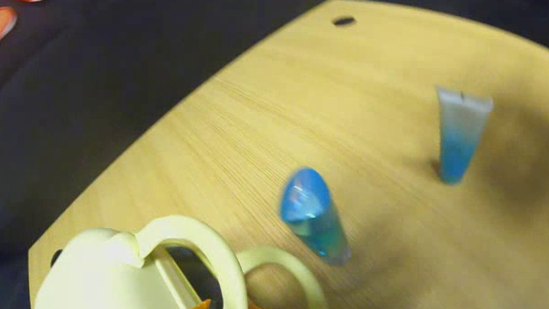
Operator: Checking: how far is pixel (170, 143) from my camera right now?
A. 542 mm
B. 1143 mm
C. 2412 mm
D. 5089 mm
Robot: A
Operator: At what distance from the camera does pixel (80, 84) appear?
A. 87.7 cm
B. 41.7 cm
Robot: B
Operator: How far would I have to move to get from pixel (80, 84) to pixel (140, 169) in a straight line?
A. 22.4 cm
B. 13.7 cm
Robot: A
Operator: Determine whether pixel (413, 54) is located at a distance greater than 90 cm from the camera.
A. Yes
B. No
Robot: B
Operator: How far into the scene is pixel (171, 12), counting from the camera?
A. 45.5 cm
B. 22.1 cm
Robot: A
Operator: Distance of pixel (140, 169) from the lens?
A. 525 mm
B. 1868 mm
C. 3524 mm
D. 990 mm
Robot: A
